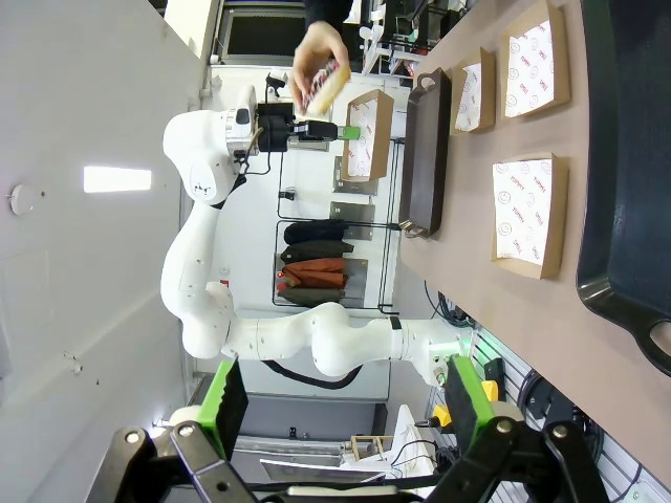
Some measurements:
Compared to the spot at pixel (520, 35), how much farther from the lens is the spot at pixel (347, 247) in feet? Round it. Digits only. 13
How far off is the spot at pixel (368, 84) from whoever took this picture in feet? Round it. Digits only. 14
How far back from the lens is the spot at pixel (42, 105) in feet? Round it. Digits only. 5
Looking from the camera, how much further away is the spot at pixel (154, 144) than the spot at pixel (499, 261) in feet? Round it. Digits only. 9
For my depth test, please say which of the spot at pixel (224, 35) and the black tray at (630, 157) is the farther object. spot at pixel (224, 35)
